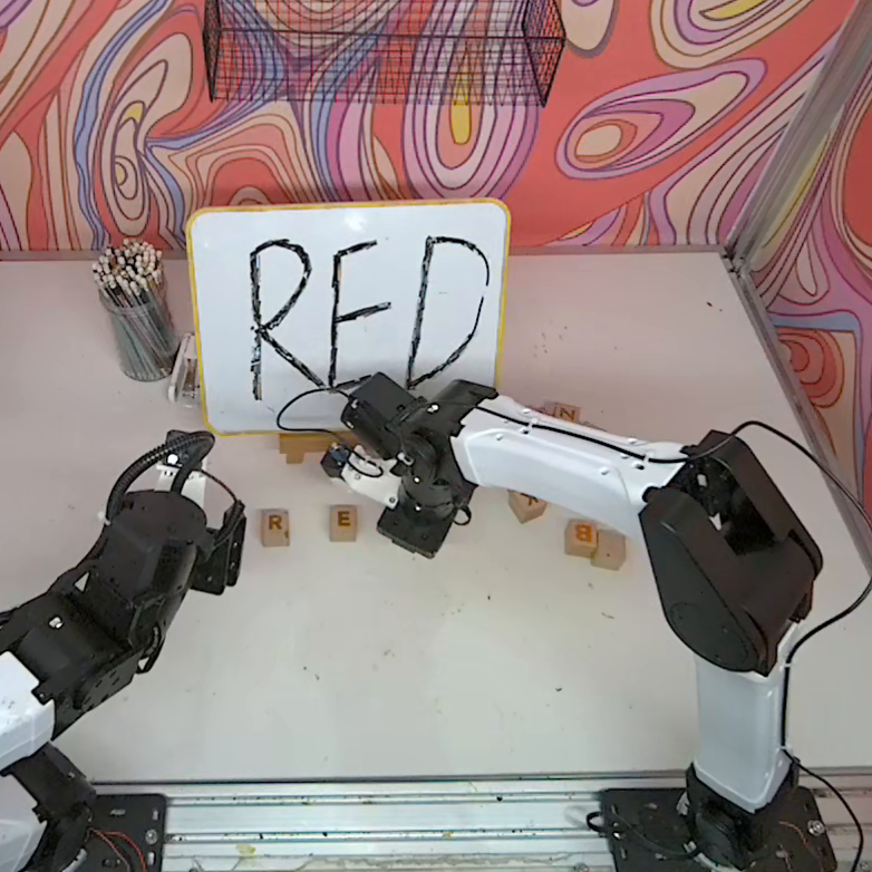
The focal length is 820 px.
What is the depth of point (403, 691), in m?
0.837
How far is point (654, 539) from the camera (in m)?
0.503
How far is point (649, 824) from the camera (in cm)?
75.0
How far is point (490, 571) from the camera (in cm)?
91.6
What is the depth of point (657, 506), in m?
0.511
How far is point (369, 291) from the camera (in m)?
0.899
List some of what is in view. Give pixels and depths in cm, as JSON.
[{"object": "wooden block letter R", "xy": [275, 527], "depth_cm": 91.8}, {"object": "cup of pencils", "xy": [131, 279], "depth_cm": 94.7}, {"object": "aluminium base rail", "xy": [100, 870], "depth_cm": 72.9}]
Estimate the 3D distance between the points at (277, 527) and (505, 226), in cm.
41.7
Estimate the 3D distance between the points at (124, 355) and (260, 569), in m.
0.324
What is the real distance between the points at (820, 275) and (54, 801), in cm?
107.6
